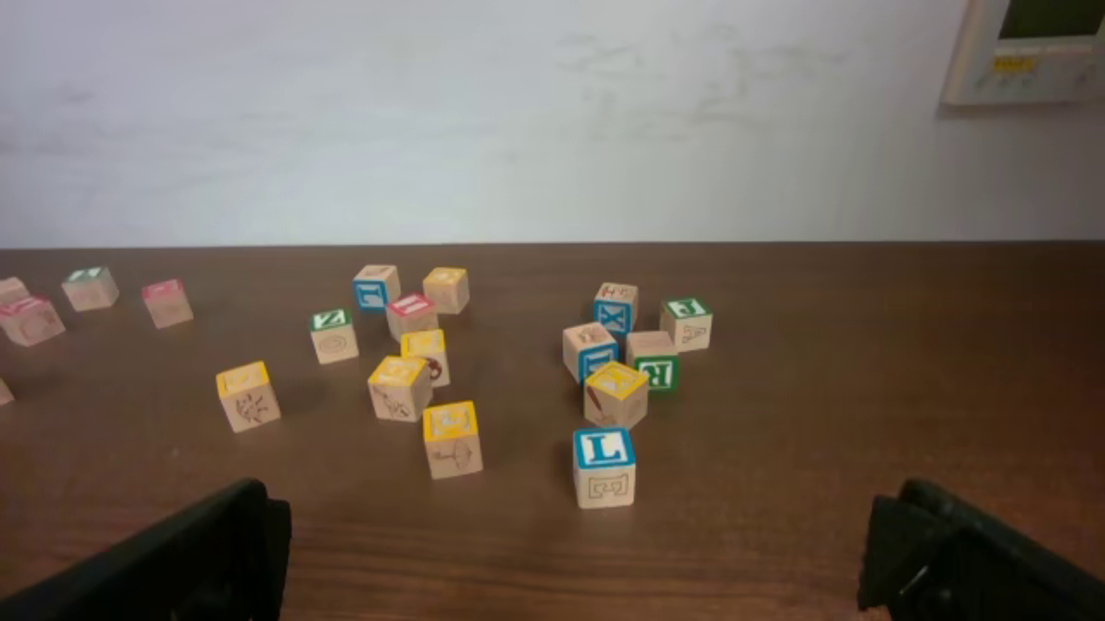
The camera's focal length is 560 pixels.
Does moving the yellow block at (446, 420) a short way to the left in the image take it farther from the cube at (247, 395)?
no
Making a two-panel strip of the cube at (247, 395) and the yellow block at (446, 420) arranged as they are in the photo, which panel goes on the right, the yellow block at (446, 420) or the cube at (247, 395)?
the yellow block
